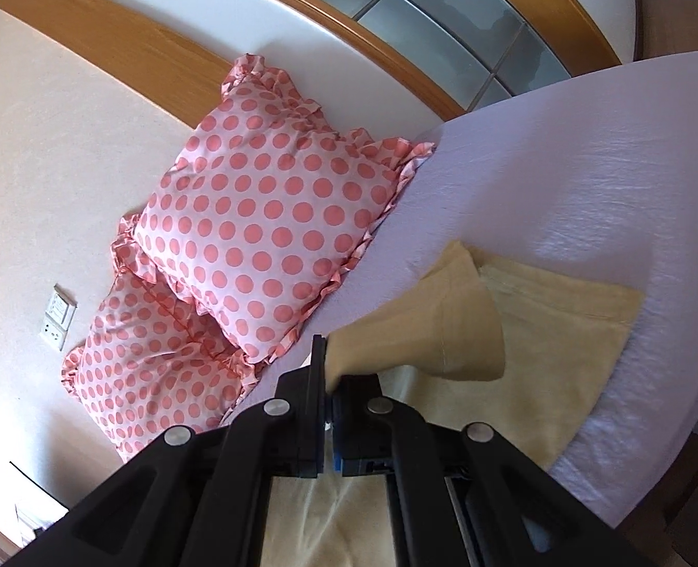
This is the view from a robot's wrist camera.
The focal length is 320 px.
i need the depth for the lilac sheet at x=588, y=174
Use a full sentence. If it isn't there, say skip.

The lilac sheet at x=588, y=174 lies at roughly 16 cm from the camera.

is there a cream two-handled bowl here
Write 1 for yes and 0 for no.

0

